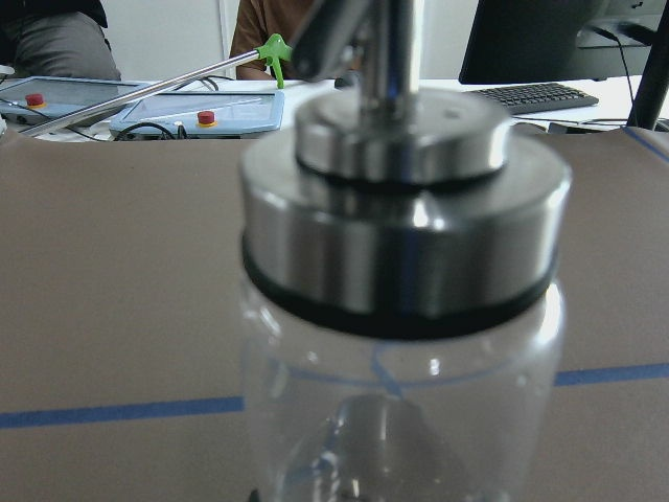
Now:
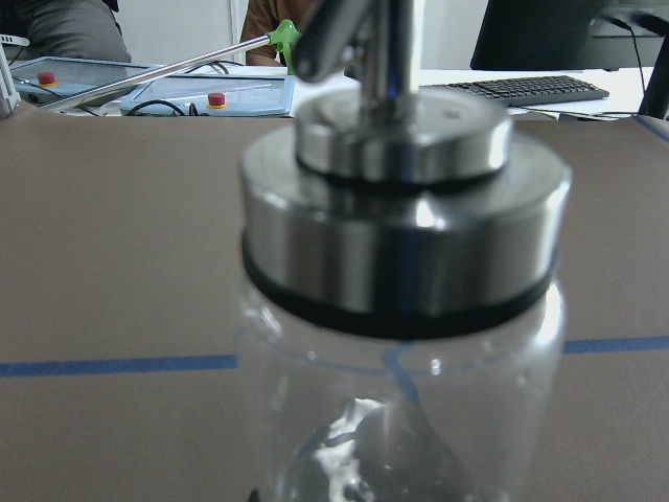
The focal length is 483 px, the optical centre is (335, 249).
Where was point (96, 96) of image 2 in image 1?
[85, 117]
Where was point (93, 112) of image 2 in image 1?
[83, 133]
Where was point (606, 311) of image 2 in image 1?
[598, 338]
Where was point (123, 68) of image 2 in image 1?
[114, 86]
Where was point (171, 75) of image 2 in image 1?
[162, 93]
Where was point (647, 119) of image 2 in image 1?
[636, 131]
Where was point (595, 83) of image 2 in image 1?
[584, 89]
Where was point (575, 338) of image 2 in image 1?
[567, 368]
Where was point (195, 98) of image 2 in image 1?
[186, 116]
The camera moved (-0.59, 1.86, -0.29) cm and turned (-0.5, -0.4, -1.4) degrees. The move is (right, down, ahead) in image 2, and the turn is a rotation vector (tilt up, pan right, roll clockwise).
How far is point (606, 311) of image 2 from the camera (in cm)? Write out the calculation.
Same point in image 1: (598, 338)
Lens distortion: small
Without the rotation = (598, 338) rotated by (0.5, 0.4, 1.4) degrees = (600, 340)
Shift in y = 340 - 311 = 29 px
Pixels from centre = 340 - 249 = 91 px
Depth = (focal length * move down - pixels from centre * move ahead) / shift = (483 * 1.86 - 91 * (-0.29)) / 29 = (898.38 - (-26.39)) / 29 = 924.77 / 29 = 31.9 cm
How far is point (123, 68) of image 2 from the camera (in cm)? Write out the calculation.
Same point in image 1: (114, 86)
Lens distortion: small
Without the rotation = (114, 86) rotated by (0.5, 0.4, 1.4) degrees = (121, 76)
Shift in y = 76 - 68 = 8 px, too small to triangulate
Depth ≈ 103.0 cm
